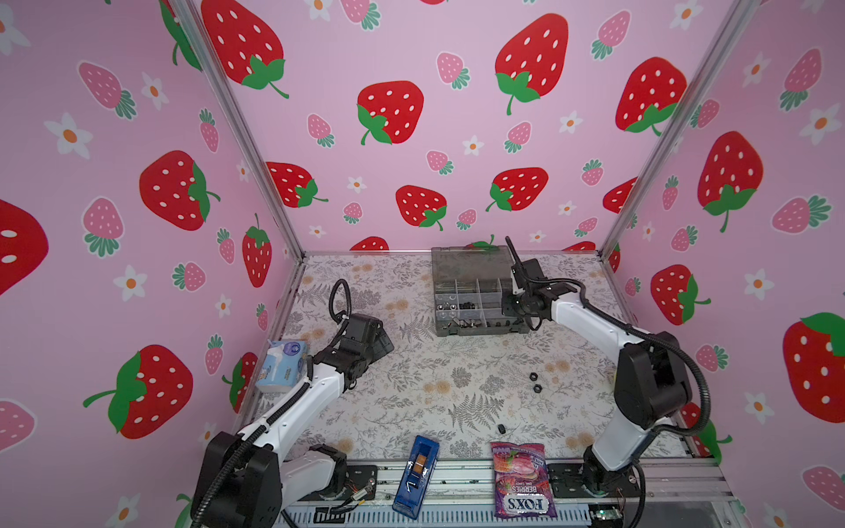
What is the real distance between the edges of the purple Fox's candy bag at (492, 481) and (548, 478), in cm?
12.6
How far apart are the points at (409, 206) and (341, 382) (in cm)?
70.3
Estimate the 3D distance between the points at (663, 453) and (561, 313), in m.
0.51
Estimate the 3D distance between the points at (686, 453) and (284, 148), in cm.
136.9
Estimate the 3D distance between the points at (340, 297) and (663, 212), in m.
1.05
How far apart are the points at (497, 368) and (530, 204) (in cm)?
56.7
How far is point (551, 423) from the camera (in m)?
0.84
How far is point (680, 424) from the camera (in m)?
0.89
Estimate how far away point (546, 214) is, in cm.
115.2
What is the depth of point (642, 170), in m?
1.01
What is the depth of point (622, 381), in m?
0.50
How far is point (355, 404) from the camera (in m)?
0.88
